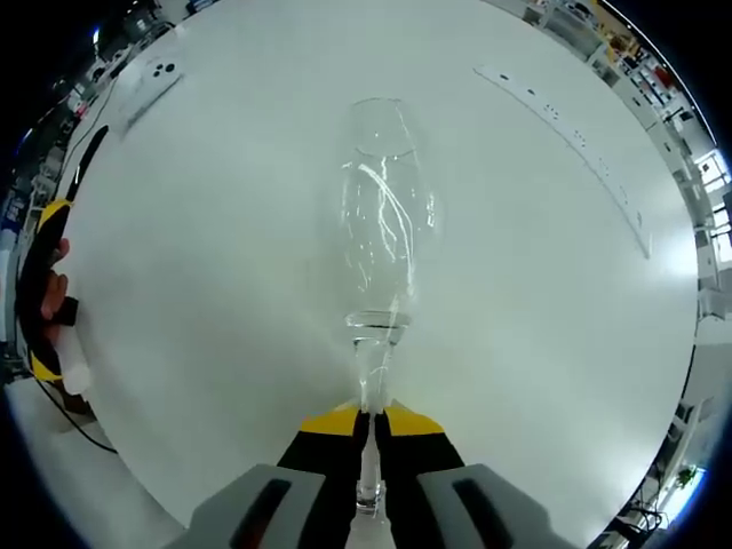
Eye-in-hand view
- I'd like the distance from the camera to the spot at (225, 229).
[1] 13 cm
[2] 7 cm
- 1
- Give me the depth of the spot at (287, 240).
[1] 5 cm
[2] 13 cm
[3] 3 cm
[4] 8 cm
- 2
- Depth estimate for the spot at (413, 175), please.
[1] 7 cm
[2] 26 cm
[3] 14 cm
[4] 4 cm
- 3
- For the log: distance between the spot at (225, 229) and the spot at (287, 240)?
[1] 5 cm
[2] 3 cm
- 1
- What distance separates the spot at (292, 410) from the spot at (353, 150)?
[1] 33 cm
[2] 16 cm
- 2
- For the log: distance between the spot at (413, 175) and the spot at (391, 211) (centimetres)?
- 3 cm
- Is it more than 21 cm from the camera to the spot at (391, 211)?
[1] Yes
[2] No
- 2
